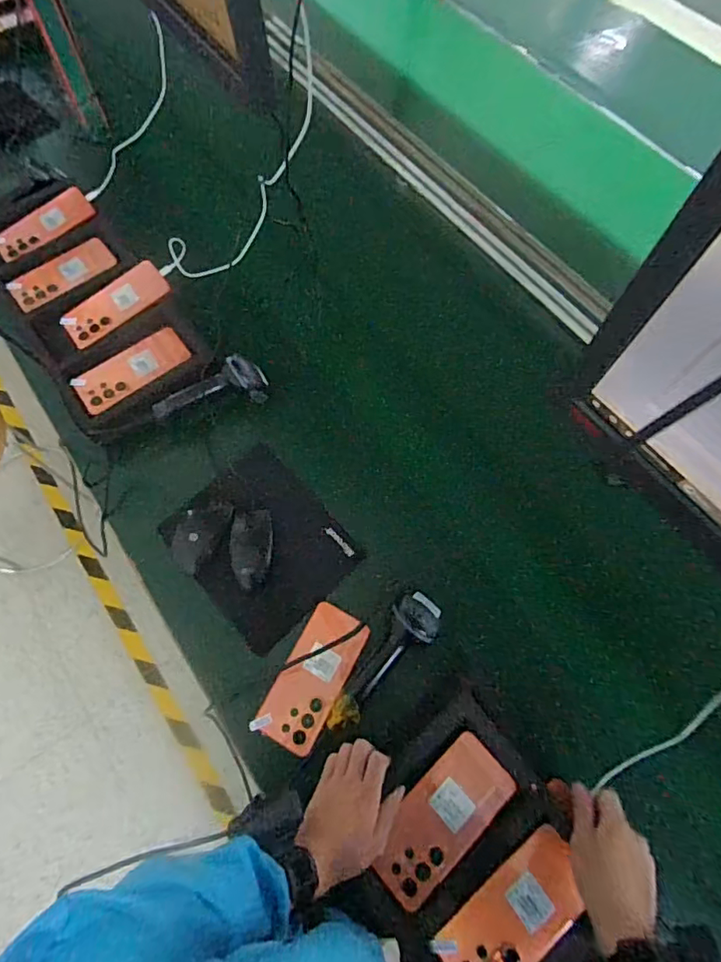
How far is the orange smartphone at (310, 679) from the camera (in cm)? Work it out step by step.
Opposite edges: (349, 614), (277, 744)
Actual size across the view ≈ 18.8 cm
Size in the image = √((349 − 277)² + (744 − 614)²) = 149 px
Focal length ≈ 520 px
Distance = focal length × actual size / size in the image = 520 × 18.8 / 149 = 65.6 cm
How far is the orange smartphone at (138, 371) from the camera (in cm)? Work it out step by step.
Opposite edges: (79, 401), (183, 342)
Actual size across the view ≈ 17.6 cm
Size in the image = √((183 − 79)² + (401 − 342)²) = 120 px
Distance = focal length × actual size / size in the image = 520 × 17.6 / 120 = 76.3 cm
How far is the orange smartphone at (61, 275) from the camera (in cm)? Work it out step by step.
Opposite edges: (14, 301), (110, 249)
Actual size across the view ≈ 17.8 cm
Size in the image = √((110 − 14)² + (301 − 249)²) = 109 px
Distance = focal length × actual size / size in the image = 520 × 17.8 / 109 = 84.9 cm
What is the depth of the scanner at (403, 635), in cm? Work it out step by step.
Opposite edges: (419, 591), (336, 730)
Actual size across the view ≈ 19.8 cm
Size in the image = √((419 − 336)² + (730 − 591)²) = 162 px
Distance = focal length × actual size / size in the image = 520 × 19.8 / 162 = 63.6 cm
